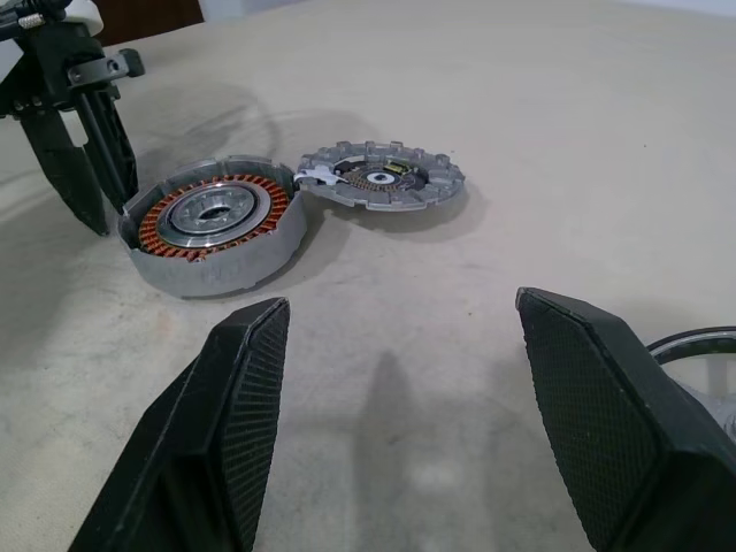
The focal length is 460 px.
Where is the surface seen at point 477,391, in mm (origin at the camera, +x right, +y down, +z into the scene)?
(38, 37, 150)

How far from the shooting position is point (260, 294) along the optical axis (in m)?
0.193

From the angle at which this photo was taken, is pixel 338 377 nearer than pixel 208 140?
Yes

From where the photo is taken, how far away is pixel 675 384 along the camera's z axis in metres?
0.064

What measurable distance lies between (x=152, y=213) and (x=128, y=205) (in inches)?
0.48

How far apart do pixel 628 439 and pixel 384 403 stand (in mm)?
96

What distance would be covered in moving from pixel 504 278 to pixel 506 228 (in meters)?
0.036

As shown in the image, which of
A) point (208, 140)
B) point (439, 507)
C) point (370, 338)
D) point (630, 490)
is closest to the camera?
point (630, 490)

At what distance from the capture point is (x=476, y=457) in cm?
13.5

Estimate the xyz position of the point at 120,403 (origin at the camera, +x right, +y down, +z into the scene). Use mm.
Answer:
(-86, 44, 160)

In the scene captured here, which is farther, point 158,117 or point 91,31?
point 158,117

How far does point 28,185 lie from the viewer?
28.2cm

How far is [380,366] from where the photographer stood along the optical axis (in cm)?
16.2

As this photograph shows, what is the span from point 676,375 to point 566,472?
0.092 meters

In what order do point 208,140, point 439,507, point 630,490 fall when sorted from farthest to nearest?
1. point 208,140
2. point 439,507
3. point 630,490

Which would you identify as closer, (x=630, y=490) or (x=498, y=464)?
(x=630, y=490)

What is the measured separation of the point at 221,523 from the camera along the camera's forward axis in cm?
6.5

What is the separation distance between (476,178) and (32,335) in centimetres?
22.5

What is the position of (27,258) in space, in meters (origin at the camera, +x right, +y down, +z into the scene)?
(-0.173, -0.011, 0.230)

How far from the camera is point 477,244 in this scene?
0.207 m

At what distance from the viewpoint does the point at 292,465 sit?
0.138 metres

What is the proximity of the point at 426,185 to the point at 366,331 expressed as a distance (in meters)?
0.086

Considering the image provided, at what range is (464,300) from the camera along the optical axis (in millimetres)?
181
